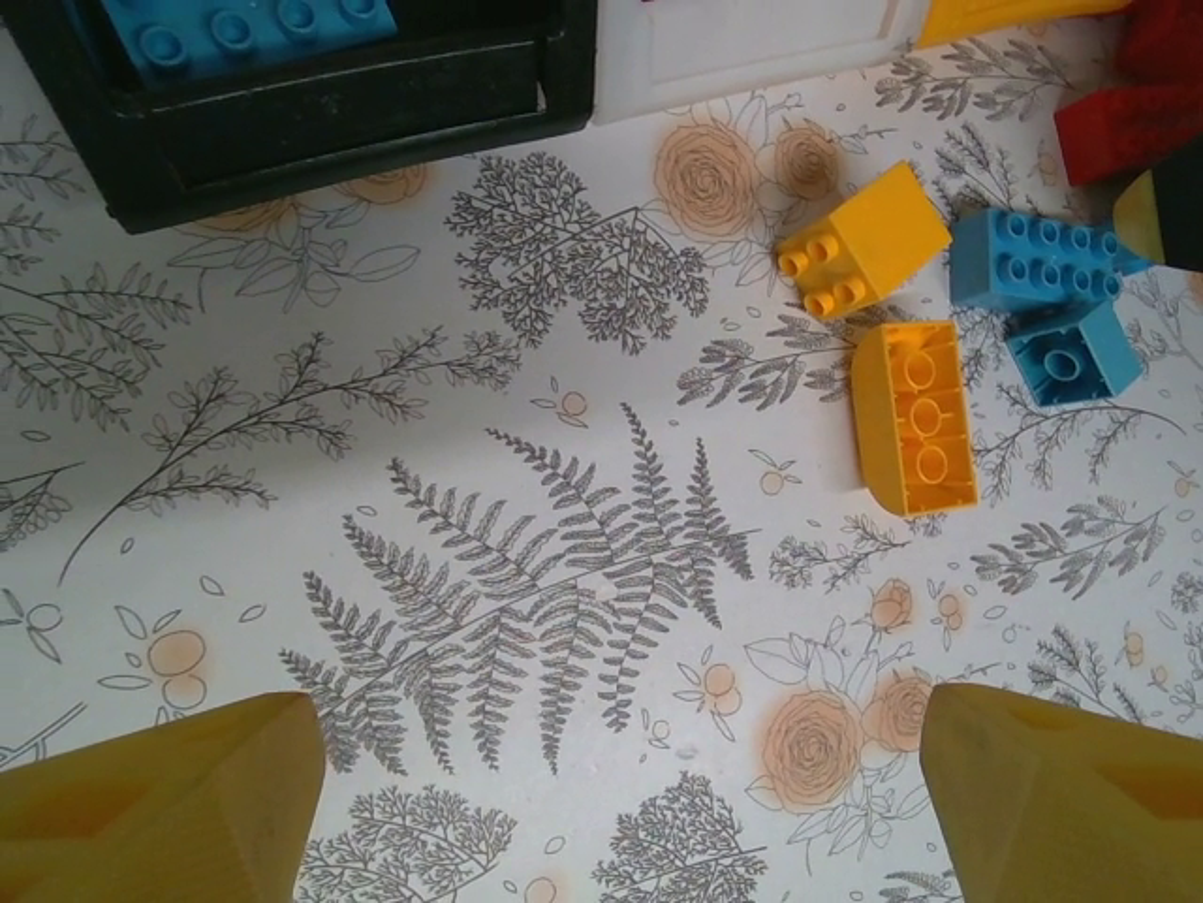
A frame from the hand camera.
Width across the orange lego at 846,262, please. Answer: Just about 3.1 cm.
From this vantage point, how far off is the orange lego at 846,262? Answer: Roughly 23.0 cm from the viewpoint.
